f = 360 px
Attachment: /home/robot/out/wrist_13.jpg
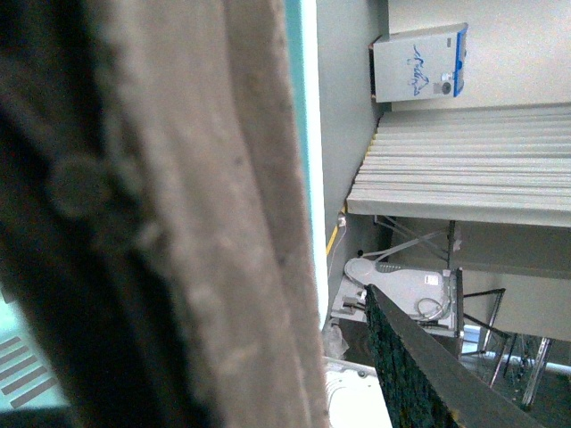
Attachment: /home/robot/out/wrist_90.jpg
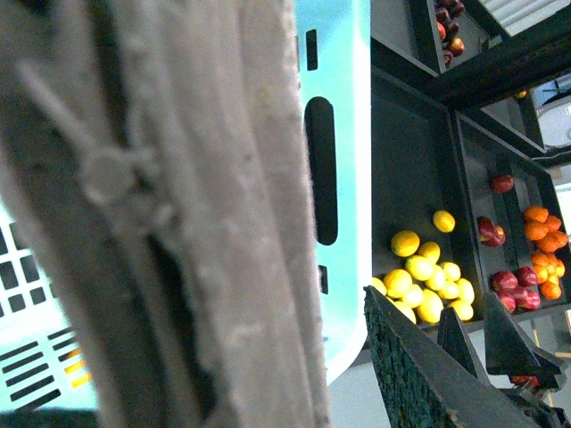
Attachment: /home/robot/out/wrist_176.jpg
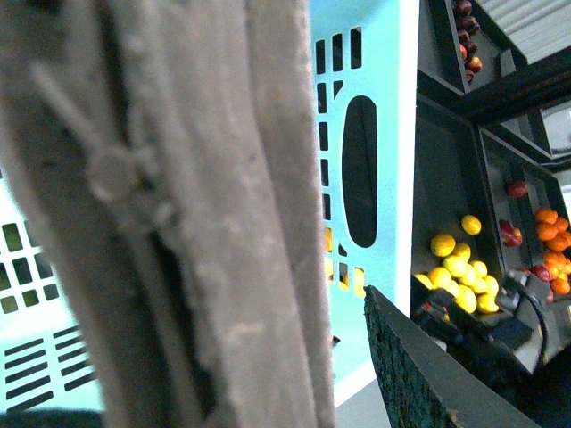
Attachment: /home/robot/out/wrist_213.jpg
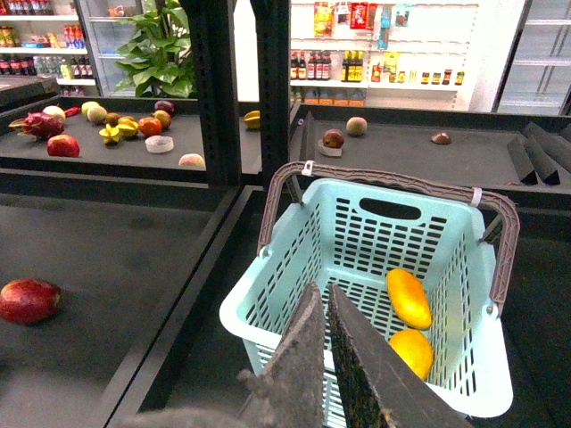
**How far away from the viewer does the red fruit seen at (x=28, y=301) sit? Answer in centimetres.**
The red fruit seen at (x=28, y=301) sits about 57.8cm away.

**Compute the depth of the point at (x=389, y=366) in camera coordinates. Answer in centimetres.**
Approximately 6.9cm.

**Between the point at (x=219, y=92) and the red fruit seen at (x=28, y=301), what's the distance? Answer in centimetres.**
Roughly 55.4cm.

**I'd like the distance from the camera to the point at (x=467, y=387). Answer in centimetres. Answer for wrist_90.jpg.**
About 6.5cm from the camera.

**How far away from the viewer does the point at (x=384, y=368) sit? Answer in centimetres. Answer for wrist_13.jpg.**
Close to 8.6cm.

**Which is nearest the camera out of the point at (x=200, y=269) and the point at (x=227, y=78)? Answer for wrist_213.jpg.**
the point at (x=200, y=269)

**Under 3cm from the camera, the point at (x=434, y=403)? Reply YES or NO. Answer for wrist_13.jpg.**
NO

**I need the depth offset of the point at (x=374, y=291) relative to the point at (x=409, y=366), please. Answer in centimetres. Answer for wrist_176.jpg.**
The point at (x=374, y=291) is 2.3cm farther back.

